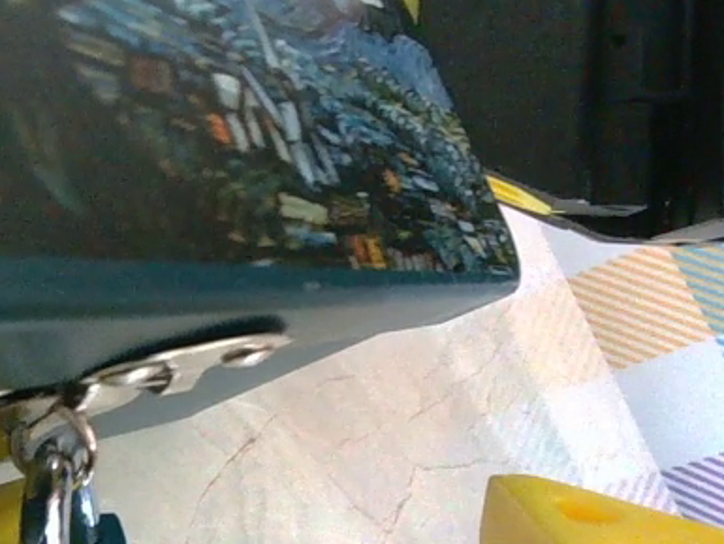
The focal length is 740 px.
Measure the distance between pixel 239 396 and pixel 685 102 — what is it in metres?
0.110

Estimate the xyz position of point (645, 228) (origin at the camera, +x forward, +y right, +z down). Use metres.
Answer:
(0.156, 0.057, -0.009)

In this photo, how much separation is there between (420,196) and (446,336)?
0.223 meters

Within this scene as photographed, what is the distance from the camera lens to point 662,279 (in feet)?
2.111

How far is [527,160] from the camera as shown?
5.68 inches

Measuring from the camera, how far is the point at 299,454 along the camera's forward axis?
184mm

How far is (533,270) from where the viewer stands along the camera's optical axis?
0.516 metres

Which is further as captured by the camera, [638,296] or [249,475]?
[638,296]

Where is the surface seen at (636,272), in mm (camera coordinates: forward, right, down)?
(650, 228, -1)

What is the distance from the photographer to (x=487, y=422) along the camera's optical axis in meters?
0.312

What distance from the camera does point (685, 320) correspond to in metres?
0.640

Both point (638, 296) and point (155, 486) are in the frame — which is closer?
point (155, 486)

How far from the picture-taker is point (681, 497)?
652mm

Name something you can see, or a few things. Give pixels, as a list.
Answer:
- metal hasp (160, 375)
- starry-night lid (57, 27)

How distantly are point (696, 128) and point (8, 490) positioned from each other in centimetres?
11.7

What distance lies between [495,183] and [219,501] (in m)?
0.086

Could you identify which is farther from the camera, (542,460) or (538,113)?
(542,460)

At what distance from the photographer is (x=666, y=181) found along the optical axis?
0.483 ft
